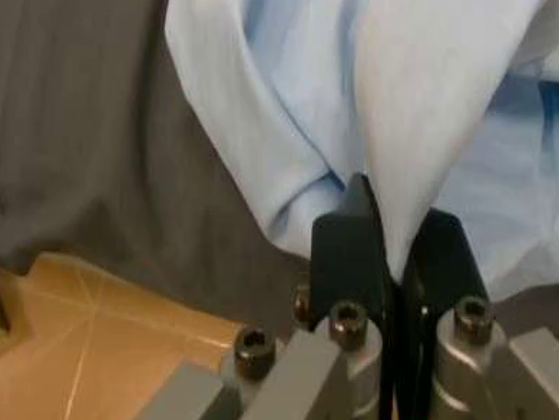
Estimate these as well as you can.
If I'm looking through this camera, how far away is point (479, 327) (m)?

Around 0.089 m.

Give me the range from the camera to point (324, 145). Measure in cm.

Around 17.4 cm.

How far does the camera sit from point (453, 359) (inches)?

Estimated at 3.5 in.

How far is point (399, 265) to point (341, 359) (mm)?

Around 35 mm, point to point.

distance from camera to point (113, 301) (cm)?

Approximately 90.9 cm.

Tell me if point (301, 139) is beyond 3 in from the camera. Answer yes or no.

yes

